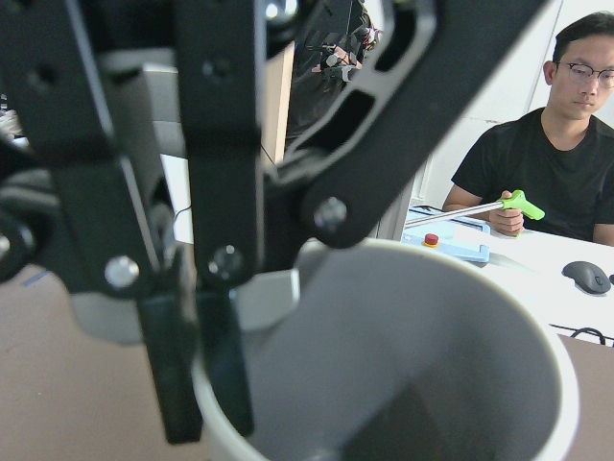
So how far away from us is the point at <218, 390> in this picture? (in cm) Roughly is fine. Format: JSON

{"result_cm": 9}

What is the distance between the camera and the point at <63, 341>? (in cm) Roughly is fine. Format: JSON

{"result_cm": 46}

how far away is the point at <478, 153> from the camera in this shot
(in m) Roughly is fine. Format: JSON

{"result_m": 1.38}

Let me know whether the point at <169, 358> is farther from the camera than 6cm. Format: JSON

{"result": true}

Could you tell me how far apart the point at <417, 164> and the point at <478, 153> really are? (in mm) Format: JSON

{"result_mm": 1409}

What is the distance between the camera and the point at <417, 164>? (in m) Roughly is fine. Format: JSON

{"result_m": 0.09}

